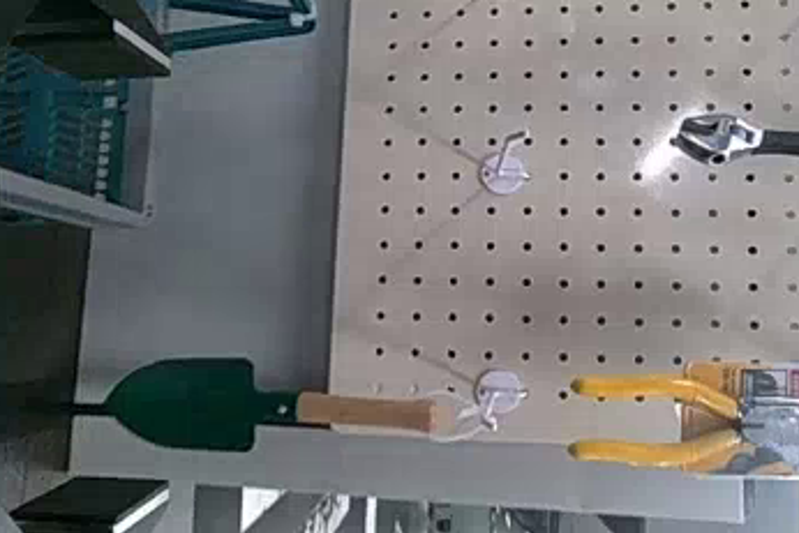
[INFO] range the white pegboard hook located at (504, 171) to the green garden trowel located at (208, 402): 0.275 m
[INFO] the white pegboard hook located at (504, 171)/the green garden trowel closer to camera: the green garden trowel
